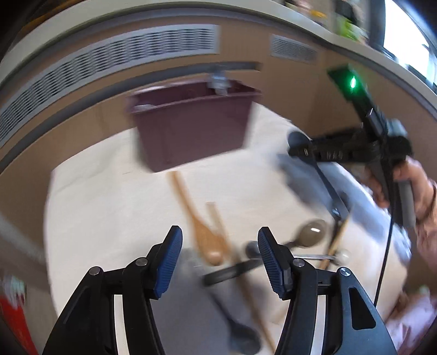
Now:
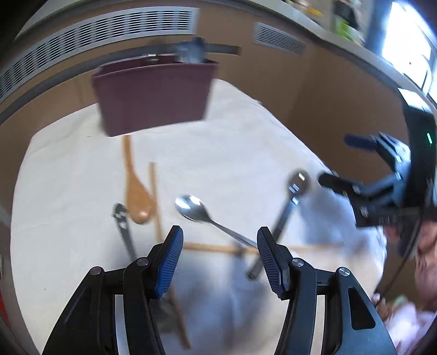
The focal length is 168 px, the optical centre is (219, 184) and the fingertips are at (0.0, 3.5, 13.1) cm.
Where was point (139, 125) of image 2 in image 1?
[184, 159]
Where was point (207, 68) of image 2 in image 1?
[247, 98]
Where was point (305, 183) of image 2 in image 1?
[346, 206]
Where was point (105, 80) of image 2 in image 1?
[147, 115]
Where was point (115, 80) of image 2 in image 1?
[156, 115]
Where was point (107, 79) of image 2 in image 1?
[148, 115]
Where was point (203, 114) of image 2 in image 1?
[243, 142]
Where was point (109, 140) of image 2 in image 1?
[154, 177]
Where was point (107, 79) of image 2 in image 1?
[148, 114]
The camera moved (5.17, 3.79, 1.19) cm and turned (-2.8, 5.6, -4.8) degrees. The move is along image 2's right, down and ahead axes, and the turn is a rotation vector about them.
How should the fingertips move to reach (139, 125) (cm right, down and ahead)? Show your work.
In image 1: (184, 159)
Lens distortion: too large to triangulate
Depth ≈ 22.9 cm
Right of the camera ≈ -12.5 cm
Down from the camera ≈ -9.2 cm
From the fingertips = (right, down, depth) − fingertips = (-12.5, -9.2, 22.9) − (0.0, 3.5, 13.1) = (-12.5, -12.7, 9.8) cm
Between the fingers? no
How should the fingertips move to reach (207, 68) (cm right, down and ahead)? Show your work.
In image 1: (247, 98)
Lens distortion: too large to triangulate
Depth ≈ 19.8 cm
Right of the camera ≈ -1.6 cm
Down from the camera ≈ -16.6 cm
From the fingertips = (right, down, depth) − fingertips = (-1.6, -16.6, 19.8) − (0.0, 3.5, 13.1) = (-1.6, -20.1, 6.7) cm
Between the fingers? no
